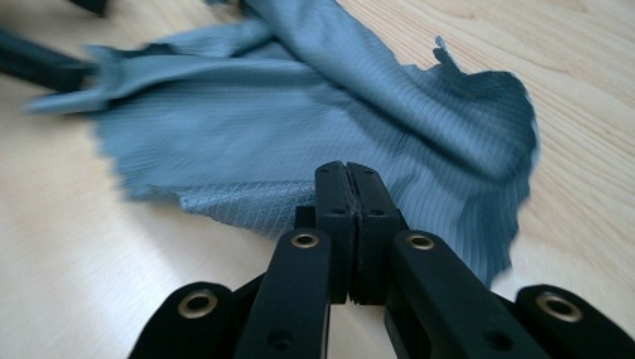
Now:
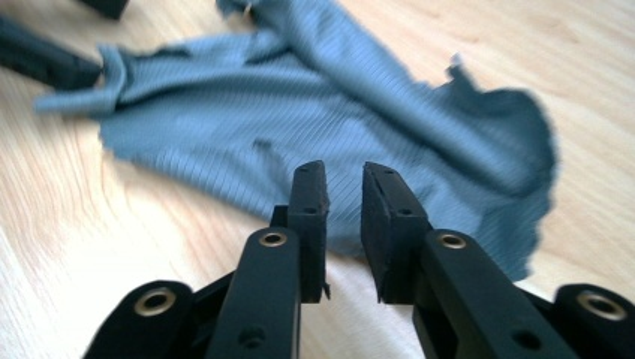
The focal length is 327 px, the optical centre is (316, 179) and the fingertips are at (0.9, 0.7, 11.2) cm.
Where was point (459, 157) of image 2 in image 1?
[441, 144]
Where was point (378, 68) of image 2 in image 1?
[361, 53]
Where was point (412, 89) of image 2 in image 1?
[395, 74]
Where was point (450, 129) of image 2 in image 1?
[432, 115]
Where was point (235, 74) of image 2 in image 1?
[221, 66]
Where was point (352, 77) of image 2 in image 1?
[336, 64]
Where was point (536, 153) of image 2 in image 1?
[520, 137]
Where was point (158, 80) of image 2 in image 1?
[147, 75]
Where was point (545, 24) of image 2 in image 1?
out of view
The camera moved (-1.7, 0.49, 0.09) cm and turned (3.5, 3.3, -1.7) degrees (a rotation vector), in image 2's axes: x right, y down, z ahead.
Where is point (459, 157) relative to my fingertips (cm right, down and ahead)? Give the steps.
Same point in image 1: (441, 144)
Lens distortion: small
With the camera's turn undone = (441, 144) rotated by (-3.5, -3.3, 1.7) degrees = (420, 168)
Parallax in x = 420 - 459 = -39 px
Pixels from centre = 420 - 316 = 104 px
Depth = (focal length × move right - pixels from centre × move ahead) / parallax = (327 × (-1.7) - 104 × 0.09) / (-39) = (-555.9 - 9.36) / (-39) = -565.26 / (-39) = 14.5 cm
Right of the camera = (x - centre x) × depth / focal length = (459 - 316) × 14.5 / 327 = 6.3 cm
Down from the camera = (y - centre y) × depth / focal length = (157 - 179) × 14.5 / 327 = -1.0 cm
From the fingertips = (right, down, depth) - fingertips = (6.3, -1.0, 14.5) - (0.9, 0.7, 11.2) = (5.4, -1.7, 3.3) cm
Between the fingers? no
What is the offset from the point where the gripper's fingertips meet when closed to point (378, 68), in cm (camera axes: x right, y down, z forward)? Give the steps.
Same point in image 1: (361, 53)
Lens distortion: small
With the camera's turn undone = (361, 53) rotated by (-3.5, -3.3, 1.7) degrees = (345, 77)
Parallax in x = 345 - 378 = -33 px
Pixels from centre = 345 - 316 = 29 px
Depth = (focal length × move right - pixels from centre × move ahead) / parallax = (327 × (-1.7) - 29 × 0.09) / (-33) = (-555.9 - 2.61) / (-33) = -558.51 / (-33) = 16.9 cm
Right of the camera = (x - centre x) × depth / focal length = (378 - 316) × 16.9 / 327 = 3.2 cm
Down from the camera = (y - centre y) × depth / focal length = (68 - 179) × 16.9 / 327 = -5.7 cm
From the fingertips = (right, down, depth) - fingertips = (3.2, -5.7, 16.9) - (0.9, 0.7, 11.2) = (2.3, -6.4, 5.7) cm
Between the fingers? no
